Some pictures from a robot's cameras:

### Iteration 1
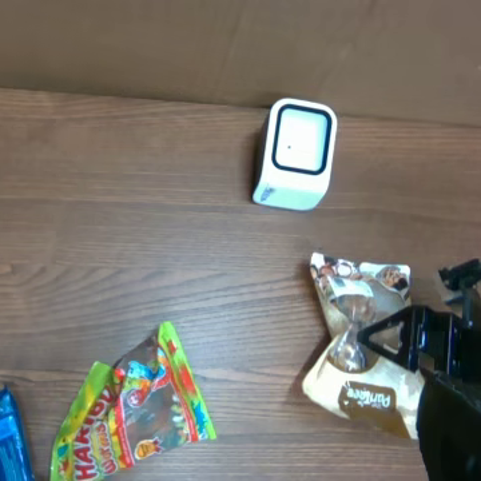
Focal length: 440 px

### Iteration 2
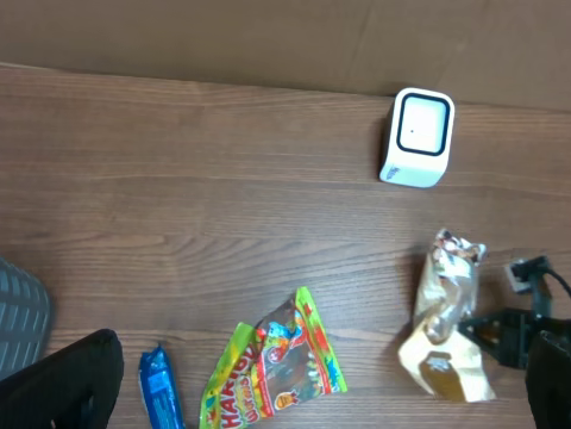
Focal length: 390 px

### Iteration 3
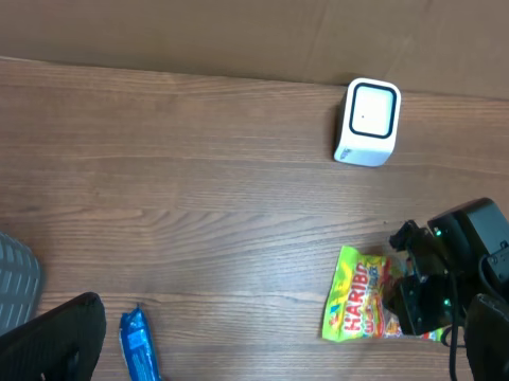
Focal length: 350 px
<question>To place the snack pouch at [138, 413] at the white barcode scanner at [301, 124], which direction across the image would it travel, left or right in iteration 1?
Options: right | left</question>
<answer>right</answer>
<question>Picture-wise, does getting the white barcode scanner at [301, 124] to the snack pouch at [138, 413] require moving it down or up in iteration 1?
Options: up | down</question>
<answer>down</answer>
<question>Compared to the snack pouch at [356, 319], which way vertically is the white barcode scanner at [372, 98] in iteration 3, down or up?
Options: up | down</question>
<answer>up</answer>
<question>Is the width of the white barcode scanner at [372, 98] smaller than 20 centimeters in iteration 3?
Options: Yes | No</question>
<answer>Yes</answer>
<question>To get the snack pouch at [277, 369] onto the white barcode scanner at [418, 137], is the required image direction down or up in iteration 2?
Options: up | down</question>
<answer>up</answer>
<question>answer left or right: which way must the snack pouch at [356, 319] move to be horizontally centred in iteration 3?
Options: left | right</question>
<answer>left</answer>
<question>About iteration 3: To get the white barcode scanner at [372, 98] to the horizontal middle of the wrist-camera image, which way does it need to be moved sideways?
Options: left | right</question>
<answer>left</answer>
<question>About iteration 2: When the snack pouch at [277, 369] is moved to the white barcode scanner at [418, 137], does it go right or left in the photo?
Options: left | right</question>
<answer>right</answer>
